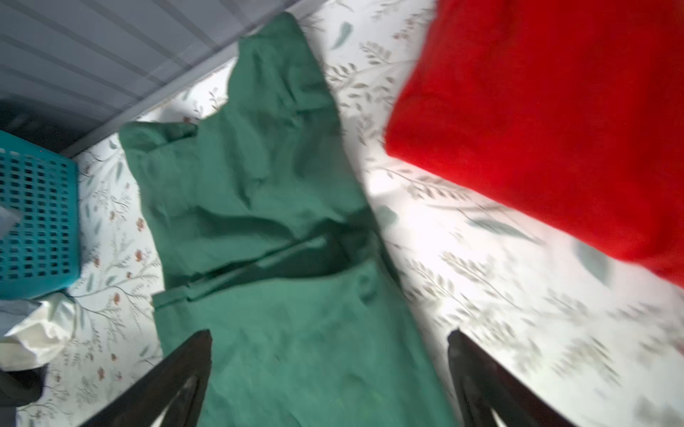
camera range to point (102,28) (mm): 266
camera depth of the red shirt at (554,130) (mm): 125
measured depth of point (495,395) (mm): 68
point (544,331) compared to point (299,333), nearer: point (544,331)
camera range to point (349,169) (mm): 203
depth of point (337,246) (mm): 196
point (362,128) z distance from camera (mm): 212
